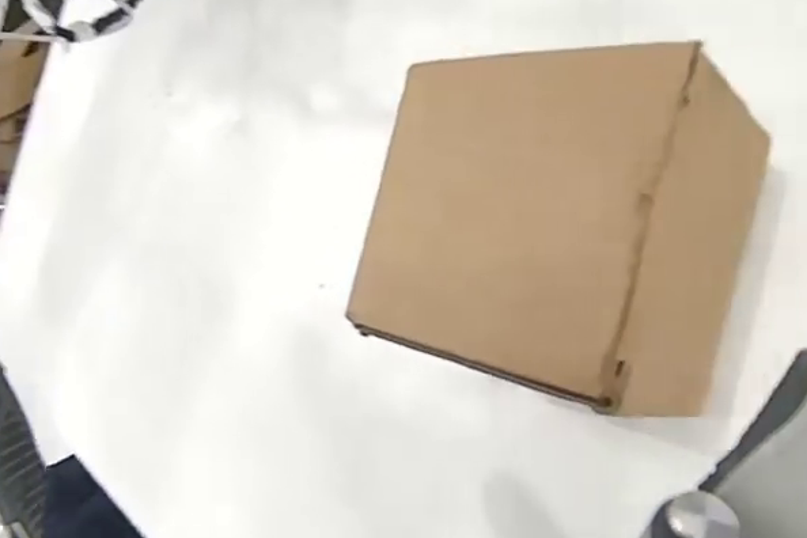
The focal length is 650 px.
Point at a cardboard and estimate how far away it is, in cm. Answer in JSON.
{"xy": [561, 219], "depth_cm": 15.1}
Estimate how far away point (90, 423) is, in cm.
44.4
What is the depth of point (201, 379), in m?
0.370
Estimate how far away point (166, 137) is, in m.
0.427
